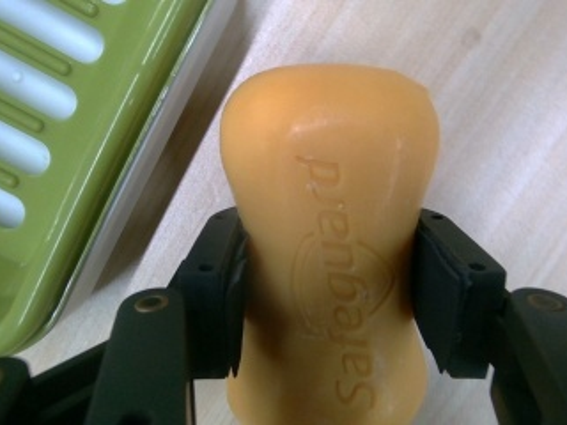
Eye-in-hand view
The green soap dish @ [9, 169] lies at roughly 10.8 cm from the camera.
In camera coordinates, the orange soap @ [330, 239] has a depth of 7.7 cm.
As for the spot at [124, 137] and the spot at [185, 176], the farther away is the spot at [185, 176].
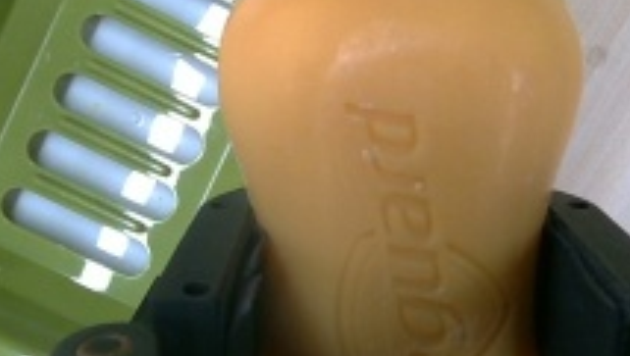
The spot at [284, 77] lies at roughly 7.6 cm from the camera.
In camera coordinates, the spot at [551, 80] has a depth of 7.6 cm.
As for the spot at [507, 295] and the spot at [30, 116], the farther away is the spot at [30, 116].
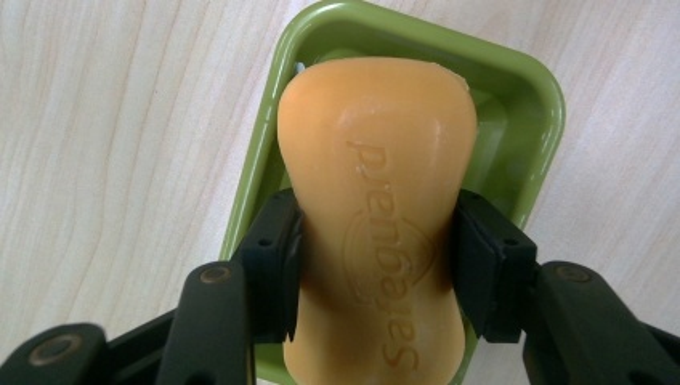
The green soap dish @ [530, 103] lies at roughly 10.8 cm from the camera.
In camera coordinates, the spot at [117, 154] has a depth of 14.7 cm.
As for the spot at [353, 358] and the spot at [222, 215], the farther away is the spot at [222, 215].
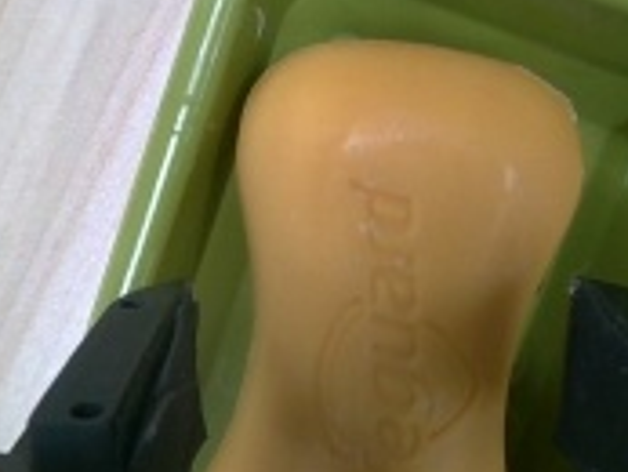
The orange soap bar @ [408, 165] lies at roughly 8.5 cm from the camera.
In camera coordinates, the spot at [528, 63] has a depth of 13.4 cm.
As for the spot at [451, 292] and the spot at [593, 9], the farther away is the spot at [593, 9].
